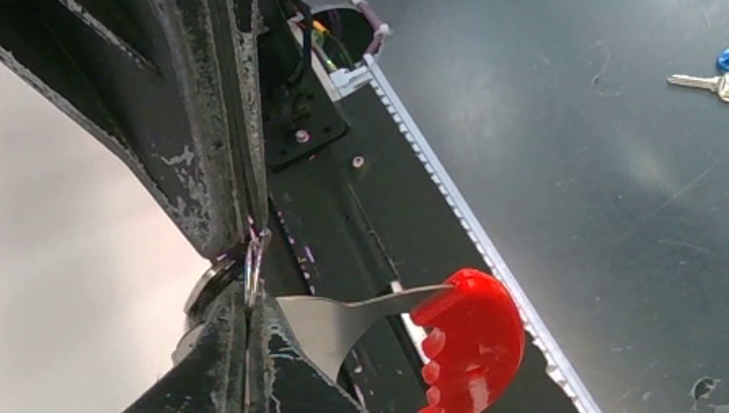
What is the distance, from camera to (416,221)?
526 millimetres

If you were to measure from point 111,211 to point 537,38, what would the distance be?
383mm

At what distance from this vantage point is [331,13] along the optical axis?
2.117 feet

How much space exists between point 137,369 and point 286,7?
0.297 metres

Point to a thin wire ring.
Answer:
(253, 260)

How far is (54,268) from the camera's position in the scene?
0.573 meters

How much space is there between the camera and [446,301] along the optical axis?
7.15 inches

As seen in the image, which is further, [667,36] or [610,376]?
[667,36]

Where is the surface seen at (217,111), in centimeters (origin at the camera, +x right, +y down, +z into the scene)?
(-2.7, -1.7, 12.7)

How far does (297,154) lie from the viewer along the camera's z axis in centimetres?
57.2

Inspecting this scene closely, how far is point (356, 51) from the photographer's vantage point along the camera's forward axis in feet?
2.035

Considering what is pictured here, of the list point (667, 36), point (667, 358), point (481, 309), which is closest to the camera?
point (481, 309)

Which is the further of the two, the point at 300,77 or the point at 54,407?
the point at 300,77

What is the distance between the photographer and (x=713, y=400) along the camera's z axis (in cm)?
43.1

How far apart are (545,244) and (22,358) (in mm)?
413

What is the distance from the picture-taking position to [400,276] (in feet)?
1.658

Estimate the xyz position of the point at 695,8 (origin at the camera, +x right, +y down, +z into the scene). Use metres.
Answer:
(0.246, -0.149, 0.576)

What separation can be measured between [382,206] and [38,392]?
30.5 centimetres
